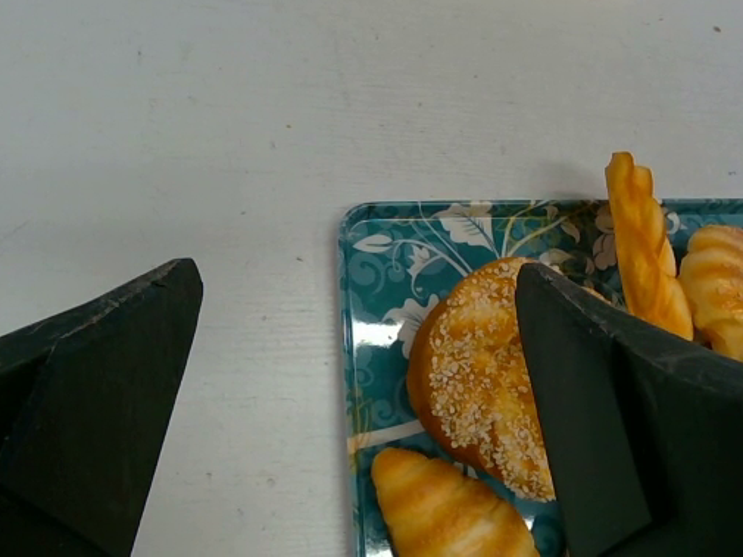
* **measured depth of the croissant @ 440,513:** 29.7 centimetres
* **the croissant @ 440,513 L/R:** right
